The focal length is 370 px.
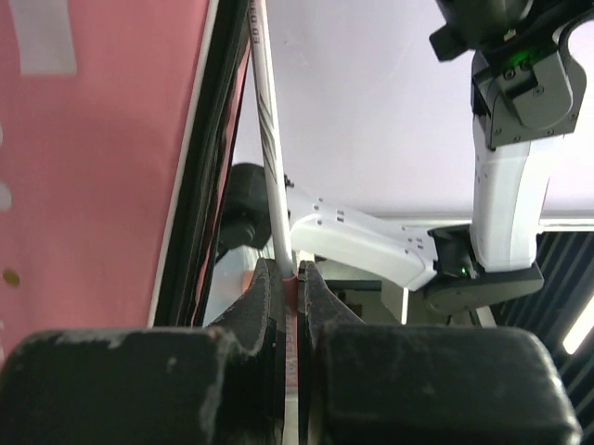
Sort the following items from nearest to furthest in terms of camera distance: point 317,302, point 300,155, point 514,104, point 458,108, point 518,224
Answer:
point 317,302 < point 514,104 < point 518,224 < point 458,108 < point 300,155

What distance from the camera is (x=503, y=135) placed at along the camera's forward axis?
0.272 metres

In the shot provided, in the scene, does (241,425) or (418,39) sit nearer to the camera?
(241,425)

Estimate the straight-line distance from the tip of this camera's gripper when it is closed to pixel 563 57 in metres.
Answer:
0.226

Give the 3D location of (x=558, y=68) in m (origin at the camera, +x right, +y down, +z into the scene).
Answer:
(0.163, -0.098, 0.226)

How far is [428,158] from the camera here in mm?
679

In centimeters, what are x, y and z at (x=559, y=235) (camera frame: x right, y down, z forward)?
(221.8, 8.9, 306.0)

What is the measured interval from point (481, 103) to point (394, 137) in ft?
1.269

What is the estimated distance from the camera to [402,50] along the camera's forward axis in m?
0.560

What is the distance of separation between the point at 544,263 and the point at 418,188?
3.253m

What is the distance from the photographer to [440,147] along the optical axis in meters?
0.662

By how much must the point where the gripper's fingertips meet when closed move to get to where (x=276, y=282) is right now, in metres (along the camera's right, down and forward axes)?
(-0.004, 0.000, -0.032)

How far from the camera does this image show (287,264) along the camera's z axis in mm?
130

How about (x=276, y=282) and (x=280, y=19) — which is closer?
(x=276, y=282)

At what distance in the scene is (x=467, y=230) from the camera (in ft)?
1.408

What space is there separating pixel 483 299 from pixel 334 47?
42.4 centimetres

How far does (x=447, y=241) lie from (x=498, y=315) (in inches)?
168.29

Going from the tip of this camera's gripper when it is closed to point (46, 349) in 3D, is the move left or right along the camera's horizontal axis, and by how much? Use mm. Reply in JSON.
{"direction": "left", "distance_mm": 20}

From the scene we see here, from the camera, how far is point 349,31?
1.808ft

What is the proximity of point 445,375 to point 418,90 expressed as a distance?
25.23 inches

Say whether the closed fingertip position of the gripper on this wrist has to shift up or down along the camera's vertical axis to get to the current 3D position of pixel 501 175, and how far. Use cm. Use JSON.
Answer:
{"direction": "up", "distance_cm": 6.0}

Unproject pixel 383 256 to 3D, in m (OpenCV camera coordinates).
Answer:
(0.093, 0.035, 0.397)

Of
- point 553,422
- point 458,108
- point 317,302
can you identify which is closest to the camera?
point 553,422

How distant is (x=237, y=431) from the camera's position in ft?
0.161

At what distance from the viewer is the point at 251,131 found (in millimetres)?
687

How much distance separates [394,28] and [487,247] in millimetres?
361

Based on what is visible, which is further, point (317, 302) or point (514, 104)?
point (514, 104)
